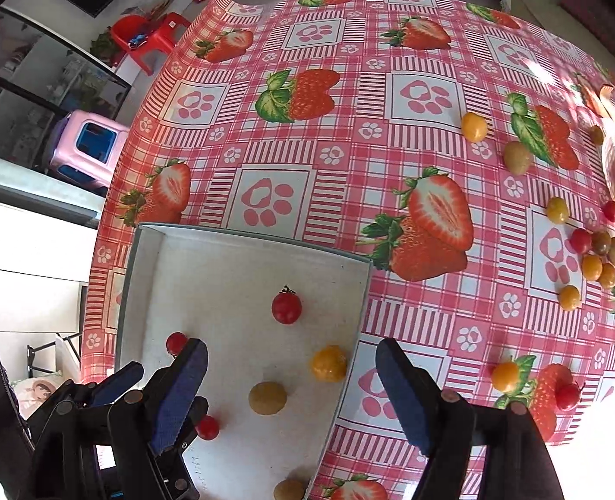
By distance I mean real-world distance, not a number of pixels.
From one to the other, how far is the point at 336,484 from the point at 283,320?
0.15 meters

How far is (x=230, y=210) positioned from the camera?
8.82 inches

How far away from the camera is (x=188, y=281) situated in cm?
21.8

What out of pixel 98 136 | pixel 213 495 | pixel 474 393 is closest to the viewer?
pixel 474 393

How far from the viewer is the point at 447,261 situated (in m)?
0.17

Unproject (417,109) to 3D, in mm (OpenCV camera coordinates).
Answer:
(96, -123, 193)

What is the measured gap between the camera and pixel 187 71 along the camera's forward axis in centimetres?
25.8

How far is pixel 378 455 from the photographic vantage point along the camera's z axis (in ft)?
0.49

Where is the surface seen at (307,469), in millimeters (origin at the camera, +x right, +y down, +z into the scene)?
(3, 171, 156)

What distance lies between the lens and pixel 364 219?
19.0 cm

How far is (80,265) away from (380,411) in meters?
1.43

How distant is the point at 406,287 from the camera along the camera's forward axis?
0.17 meters

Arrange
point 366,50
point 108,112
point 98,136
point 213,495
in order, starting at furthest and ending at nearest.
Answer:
point 108,112 → point 98,136 → point 366,50 → point 213,495

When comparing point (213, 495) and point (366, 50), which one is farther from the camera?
point (366, 50)

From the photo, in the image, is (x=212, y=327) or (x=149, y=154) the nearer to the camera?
(x=212, y=327)

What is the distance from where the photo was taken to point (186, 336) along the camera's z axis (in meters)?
0.21

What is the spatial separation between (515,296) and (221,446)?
0.874 feet

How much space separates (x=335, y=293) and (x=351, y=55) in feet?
0.80

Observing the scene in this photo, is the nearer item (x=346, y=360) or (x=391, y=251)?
(x=346, y=360)

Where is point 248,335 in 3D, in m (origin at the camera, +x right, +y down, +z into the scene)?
(-0.045, 0.065, 0.192)

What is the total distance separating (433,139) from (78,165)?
1.40m

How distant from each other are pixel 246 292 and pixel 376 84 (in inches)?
8.71

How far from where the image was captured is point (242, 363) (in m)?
0.19
